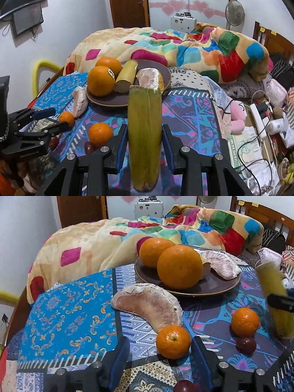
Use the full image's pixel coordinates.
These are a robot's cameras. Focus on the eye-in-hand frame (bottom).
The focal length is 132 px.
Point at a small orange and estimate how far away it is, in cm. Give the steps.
Location: (173, 341)
Edges: (167, 358), (178, 325)
Apparent size = sqrt((178 - 167)**2 + (358 - 325)**2) = 35 px
Real size ~ 3.3 cm
Distance from the camera = focal length * real size / apparent size = 132 * 3.3 / 35 = 12.4 cm
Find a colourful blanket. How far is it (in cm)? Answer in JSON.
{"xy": [109, 240], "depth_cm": 43.9}
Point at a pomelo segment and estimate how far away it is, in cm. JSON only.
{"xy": [148, 304], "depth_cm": 15.7}
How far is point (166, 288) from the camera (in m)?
0.178
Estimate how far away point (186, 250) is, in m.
0.159
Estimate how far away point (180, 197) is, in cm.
153.6
